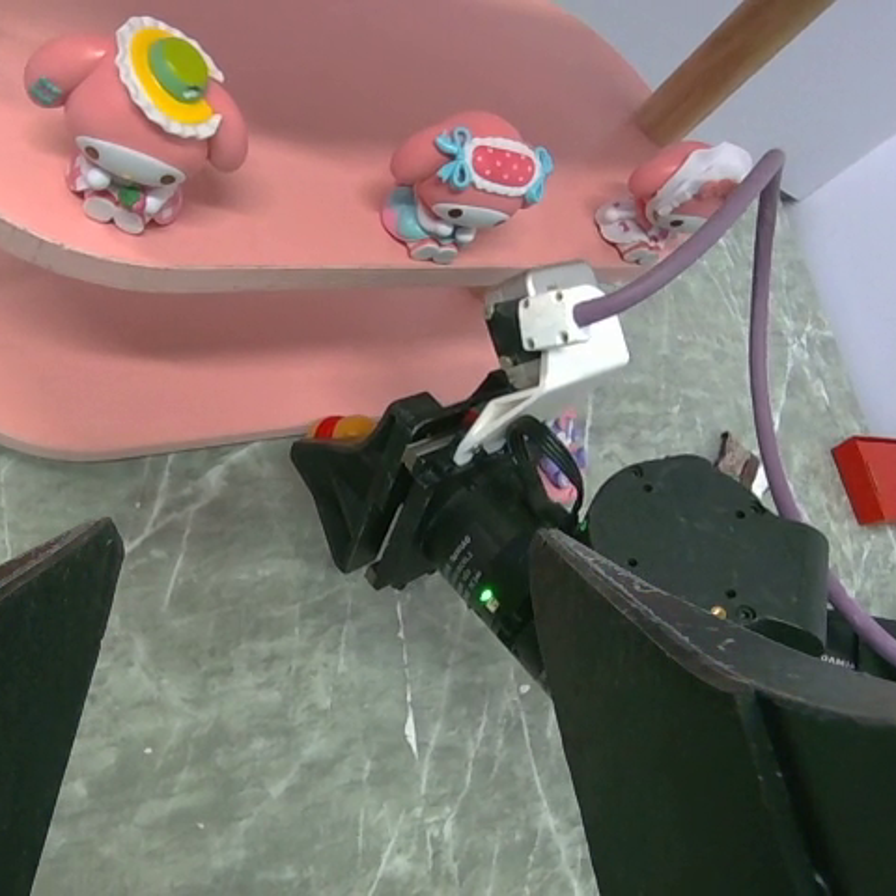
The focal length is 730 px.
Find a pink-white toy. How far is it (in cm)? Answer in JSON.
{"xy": [152, 116], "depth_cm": 18.7}
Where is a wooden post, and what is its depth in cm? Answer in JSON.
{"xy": [760, 27], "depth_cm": 34.1}
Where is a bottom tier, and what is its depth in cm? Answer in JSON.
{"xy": [60, 368], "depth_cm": 37.9}
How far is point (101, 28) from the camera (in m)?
0.258
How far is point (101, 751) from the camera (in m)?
0.348
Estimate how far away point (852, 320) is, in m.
0.841
